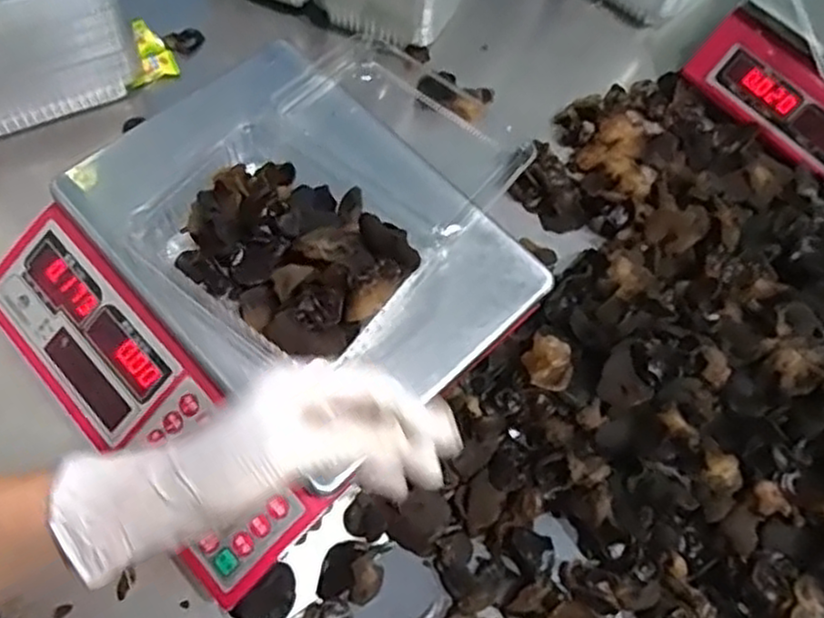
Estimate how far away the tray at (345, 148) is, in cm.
50.6
